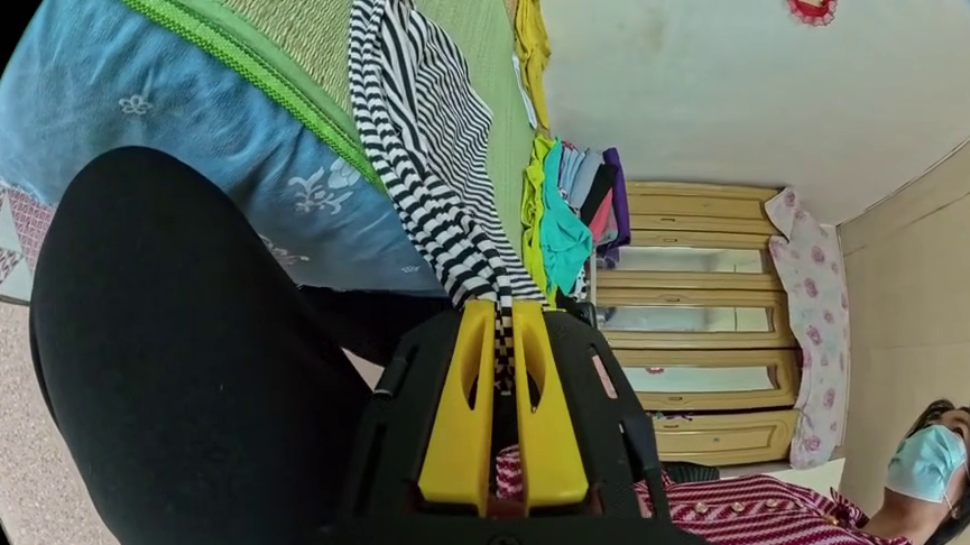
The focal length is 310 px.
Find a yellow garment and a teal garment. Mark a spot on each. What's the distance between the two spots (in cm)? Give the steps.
Yellow garment: pixel (532, 38), depth ≈ 101.0 cm
Teal garment: pixel (565, 241), depth ≈ 147.9 cm
Gap in the image plane ≈ 81.1 cm
Depth gap = 147.9 - 101.0 = 46.9 cm
Distance = √(gap in the image plane² + depth gap²) = √(81.1² + 46.9²) = 93.7 cm
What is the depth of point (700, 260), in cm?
226.2
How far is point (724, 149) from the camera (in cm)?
186.0
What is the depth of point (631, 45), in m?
1.190
